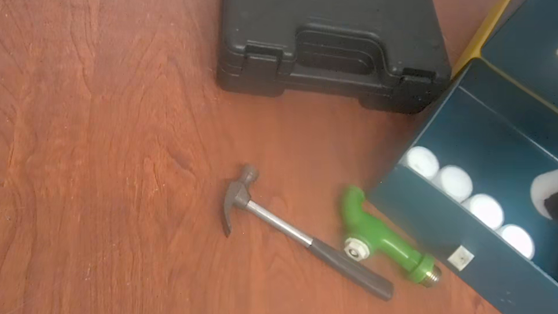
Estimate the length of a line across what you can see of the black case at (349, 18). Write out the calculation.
Real span: about 22.3 cm
Edge pixels: (222, 3), (440, 30)
Apparent span = sqrt((440 - 222)^2 + (30 - 3)^2) = 220 px
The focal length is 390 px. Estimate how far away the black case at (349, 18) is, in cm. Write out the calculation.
Depth = focal length * real span / apparent span = 390 * 22.3 / 220 = 39.5 cm
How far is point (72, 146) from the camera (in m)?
0.366
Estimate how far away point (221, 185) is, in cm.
36.9
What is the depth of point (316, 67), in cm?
41.3
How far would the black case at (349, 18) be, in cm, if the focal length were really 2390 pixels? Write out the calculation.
Depth = focal length * real span / apparent span = 2390 * 22.3 / 220 = 242.3 cm
